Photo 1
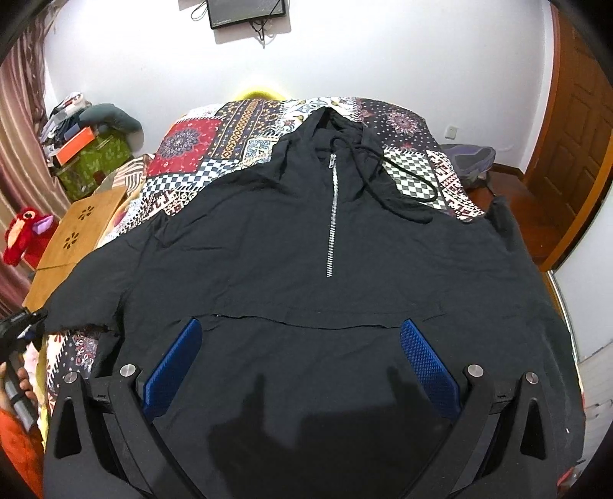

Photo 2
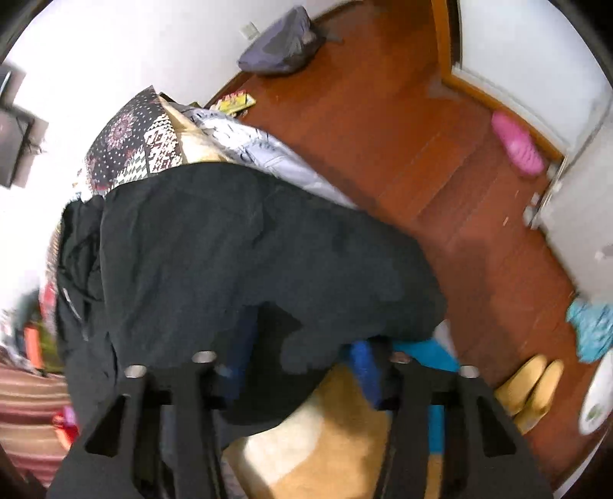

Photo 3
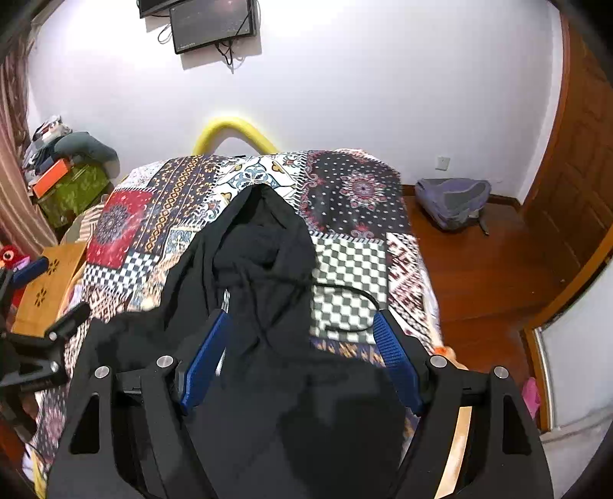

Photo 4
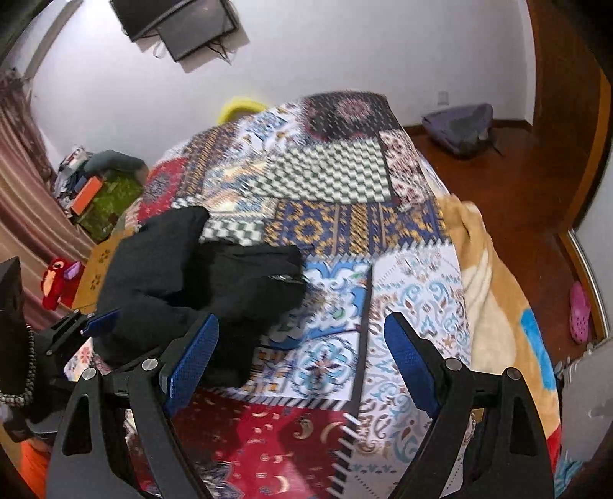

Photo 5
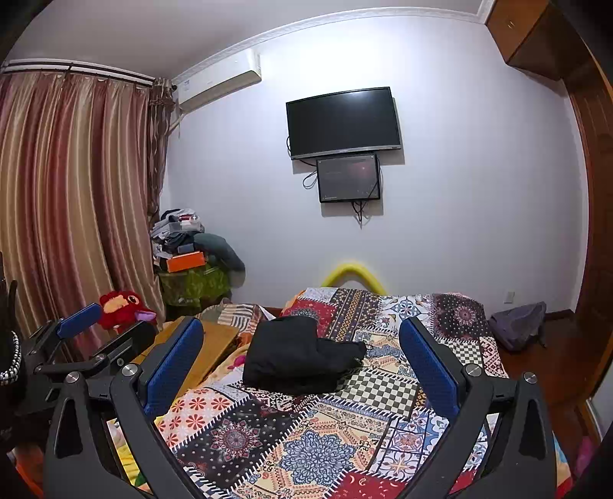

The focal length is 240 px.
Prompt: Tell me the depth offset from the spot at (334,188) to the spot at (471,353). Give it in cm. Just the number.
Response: -90.8

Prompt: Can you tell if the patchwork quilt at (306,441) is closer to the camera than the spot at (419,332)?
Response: No.

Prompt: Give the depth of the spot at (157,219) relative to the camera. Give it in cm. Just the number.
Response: 189.0

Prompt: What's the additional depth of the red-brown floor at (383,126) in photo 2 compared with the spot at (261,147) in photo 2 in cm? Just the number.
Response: 30.6

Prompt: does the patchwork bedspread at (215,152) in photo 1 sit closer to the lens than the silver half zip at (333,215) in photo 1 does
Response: No.

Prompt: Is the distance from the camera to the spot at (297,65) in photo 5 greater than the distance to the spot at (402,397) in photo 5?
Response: Yes.

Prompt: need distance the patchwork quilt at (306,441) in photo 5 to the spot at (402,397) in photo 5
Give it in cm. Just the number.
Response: 22.6

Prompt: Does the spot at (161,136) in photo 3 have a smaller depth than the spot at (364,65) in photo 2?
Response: No.

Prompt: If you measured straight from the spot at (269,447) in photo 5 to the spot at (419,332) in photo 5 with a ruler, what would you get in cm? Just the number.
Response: 40.0

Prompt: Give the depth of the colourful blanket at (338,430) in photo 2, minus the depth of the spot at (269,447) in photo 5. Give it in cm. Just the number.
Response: -22.7

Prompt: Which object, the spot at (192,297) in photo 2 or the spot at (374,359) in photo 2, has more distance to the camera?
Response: spot at (192,297) in photo 2

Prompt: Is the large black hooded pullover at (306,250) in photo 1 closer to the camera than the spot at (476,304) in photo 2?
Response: Yes.

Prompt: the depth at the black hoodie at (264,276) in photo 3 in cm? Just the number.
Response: 31.9

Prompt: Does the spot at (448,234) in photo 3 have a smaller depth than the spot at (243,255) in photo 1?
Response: No.

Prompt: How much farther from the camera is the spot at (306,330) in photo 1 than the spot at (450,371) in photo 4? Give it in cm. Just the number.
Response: 15.6

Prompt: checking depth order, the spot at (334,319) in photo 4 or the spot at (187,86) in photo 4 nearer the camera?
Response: spot at (334,319) in photo 4

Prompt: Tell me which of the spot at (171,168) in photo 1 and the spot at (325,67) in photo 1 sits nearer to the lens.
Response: spot at (171,168) in photo 1

